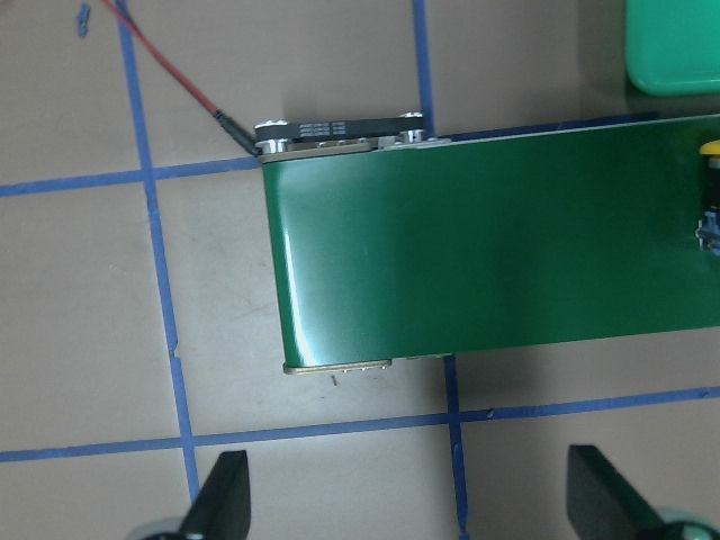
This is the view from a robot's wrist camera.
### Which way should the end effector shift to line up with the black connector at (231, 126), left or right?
Left

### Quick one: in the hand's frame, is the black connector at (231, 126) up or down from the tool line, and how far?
14.6 centimetres up

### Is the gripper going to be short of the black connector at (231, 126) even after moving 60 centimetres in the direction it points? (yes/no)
No

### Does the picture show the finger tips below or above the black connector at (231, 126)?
Below

